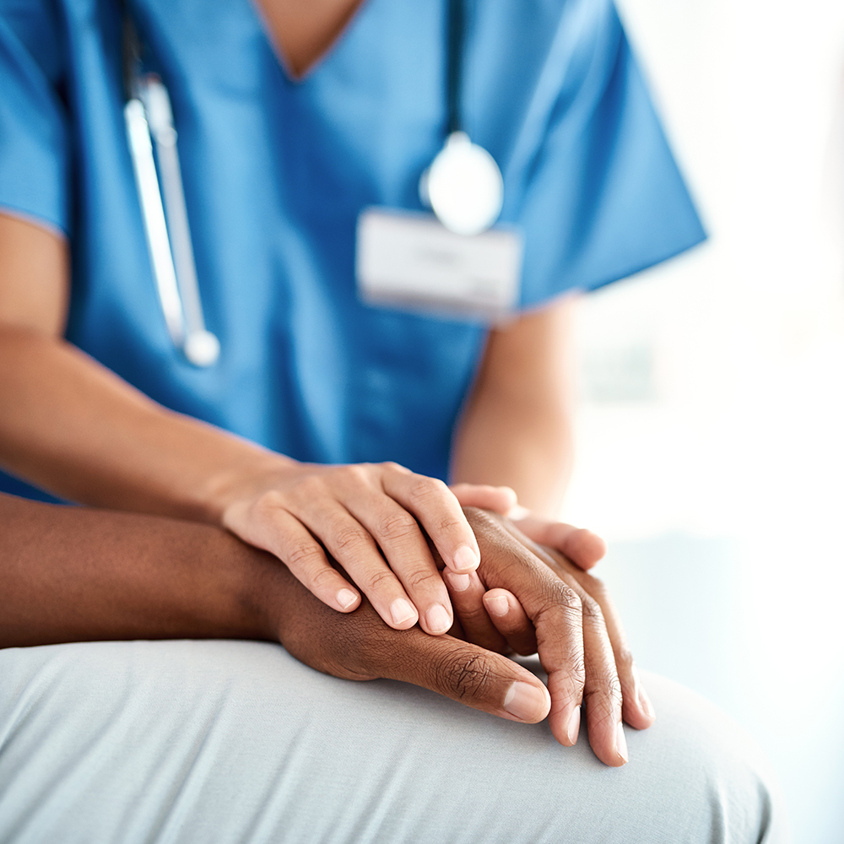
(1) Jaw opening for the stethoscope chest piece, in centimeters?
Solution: 4.8
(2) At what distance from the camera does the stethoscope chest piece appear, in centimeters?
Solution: 52.2
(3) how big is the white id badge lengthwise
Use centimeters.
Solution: 7.7
